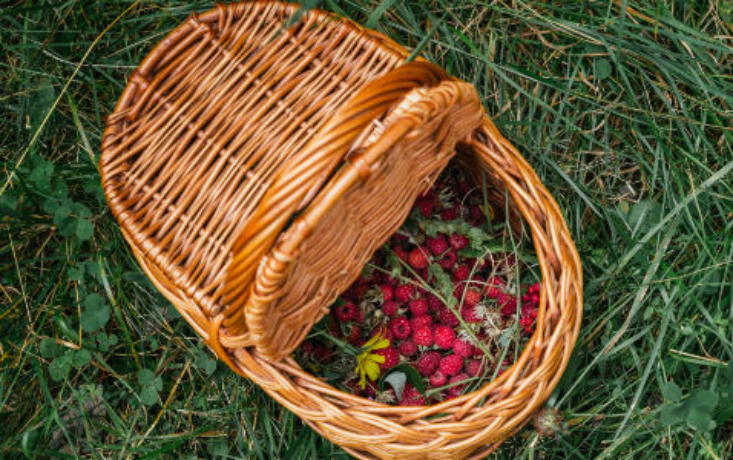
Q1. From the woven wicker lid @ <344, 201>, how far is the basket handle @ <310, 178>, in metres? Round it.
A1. 0.05

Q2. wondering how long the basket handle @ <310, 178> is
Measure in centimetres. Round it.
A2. 19

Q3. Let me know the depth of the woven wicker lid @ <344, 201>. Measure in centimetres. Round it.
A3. 47

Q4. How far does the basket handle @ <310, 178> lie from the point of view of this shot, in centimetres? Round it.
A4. 43

